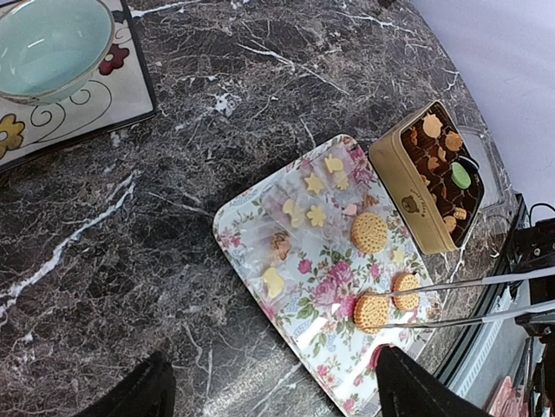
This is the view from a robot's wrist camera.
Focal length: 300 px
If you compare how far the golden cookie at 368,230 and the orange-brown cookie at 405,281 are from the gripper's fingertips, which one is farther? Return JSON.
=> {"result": "orange-brown cookie"}
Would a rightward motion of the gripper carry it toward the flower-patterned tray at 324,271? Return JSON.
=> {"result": true}
